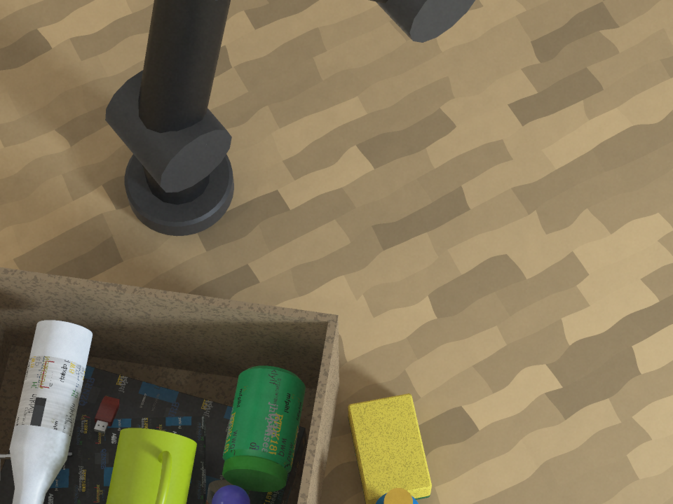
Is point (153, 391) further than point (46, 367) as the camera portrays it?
Yes

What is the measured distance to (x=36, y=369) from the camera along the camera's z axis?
5.555 ft

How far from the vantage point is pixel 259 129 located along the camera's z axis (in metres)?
2.040

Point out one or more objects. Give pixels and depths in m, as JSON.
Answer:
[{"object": "sponge", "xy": [389, 447], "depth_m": 1.824}]

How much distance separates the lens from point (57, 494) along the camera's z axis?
170.2 cm

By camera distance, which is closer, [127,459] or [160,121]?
[127,459]

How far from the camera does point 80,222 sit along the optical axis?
1.987 meters

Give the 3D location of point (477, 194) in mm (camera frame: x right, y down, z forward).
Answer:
(174, -71, 2000)

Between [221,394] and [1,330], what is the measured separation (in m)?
0.263

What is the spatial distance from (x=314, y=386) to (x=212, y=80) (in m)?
0.378

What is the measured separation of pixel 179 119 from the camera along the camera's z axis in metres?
1.789

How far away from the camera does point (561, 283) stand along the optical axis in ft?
6.397

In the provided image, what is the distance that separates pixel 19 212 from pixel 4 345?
0.191 meters

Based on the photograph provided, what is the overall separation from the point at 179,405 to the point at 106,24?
0.559 metres

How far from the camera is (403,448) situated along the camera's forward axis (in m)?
1.824

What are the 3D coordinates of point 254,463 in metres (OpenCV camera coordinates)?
(-0.084, 0.217, 1.660)

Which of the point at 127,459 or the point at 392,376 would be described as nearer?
the point at 127,459

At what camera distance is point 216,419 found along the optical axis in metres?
1.823
